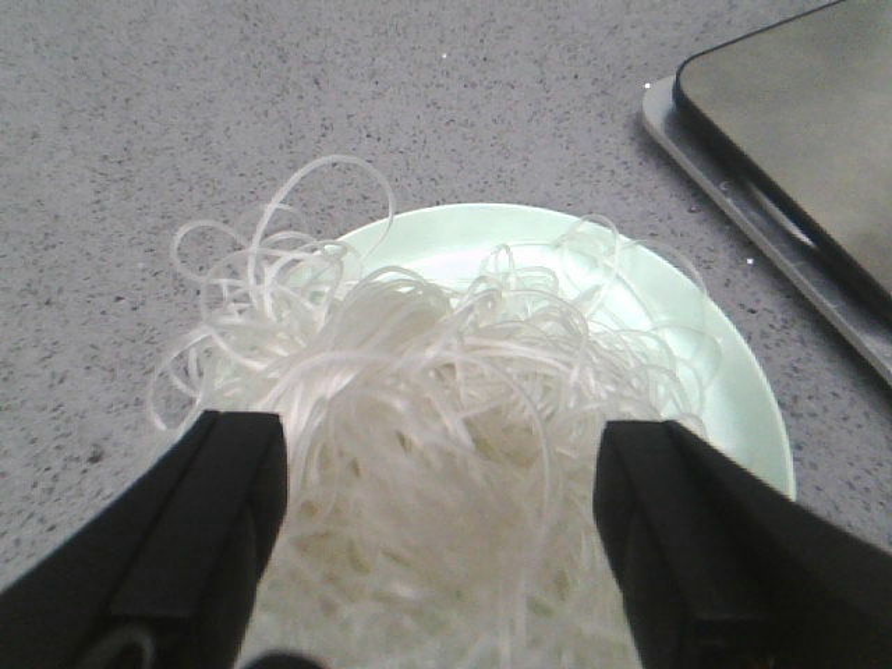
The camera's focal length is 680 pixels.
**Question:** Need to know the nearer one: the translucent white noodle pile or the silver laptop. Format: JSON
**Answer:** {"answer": "translucent white noodle pile"}

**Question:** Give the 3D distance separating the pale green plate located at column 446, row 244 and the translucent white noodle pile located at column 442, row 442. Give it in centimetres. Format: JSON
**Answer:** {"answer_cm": 11.1}

